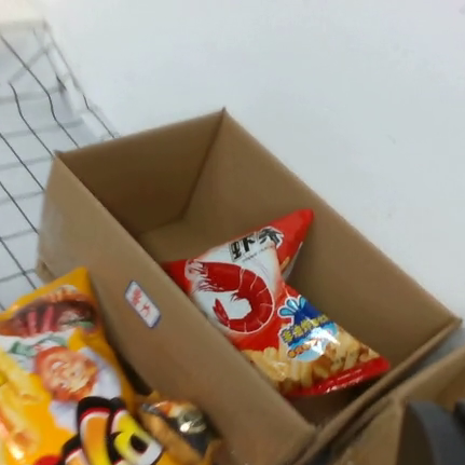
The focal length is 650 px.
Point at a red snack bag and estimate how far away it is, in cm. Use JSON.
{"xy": [305, 353], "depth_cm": 51.9}
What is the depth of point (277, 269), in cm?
55.6
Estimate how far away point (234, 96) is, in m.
0.66
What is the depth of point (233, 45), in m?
0.64
